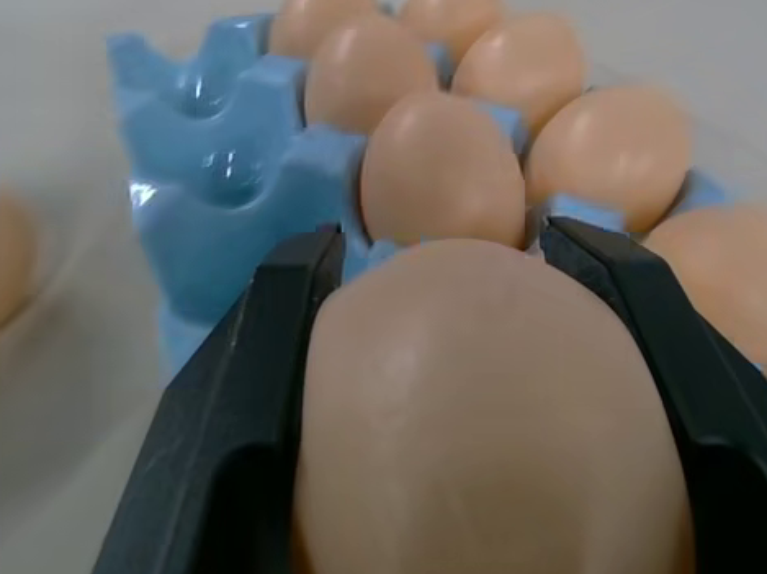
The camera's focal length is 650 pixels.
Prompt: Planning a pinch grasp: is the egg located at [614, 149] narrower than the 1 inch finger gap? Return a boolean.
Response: False

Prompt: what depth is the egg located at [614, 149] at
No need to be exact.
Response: The range from the camera to the egg located at [614, 149] is 16 centimetres.

